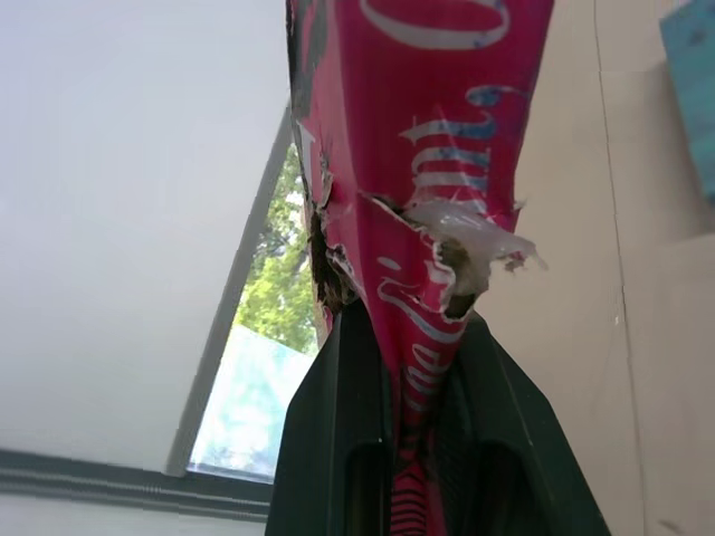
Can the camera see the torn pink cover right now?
Yes
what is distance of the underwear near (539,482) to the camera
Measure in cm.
No underwear visible
